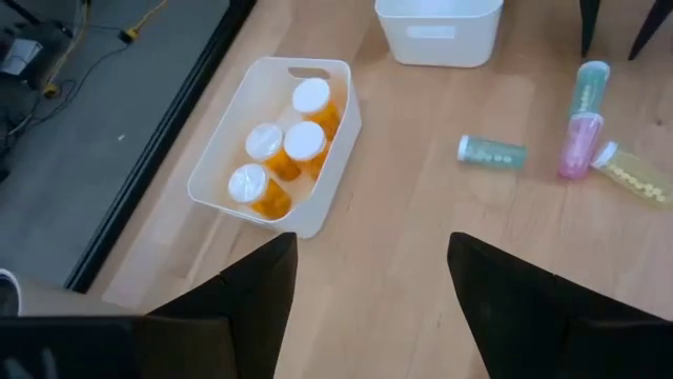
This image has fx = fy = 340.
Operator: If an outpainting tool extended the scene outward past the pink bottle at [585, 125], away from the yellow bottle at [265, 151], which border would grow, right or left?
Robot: right
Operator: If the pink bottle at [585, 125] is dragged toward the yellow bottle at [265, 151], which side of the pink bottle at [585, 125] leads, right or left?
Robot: left
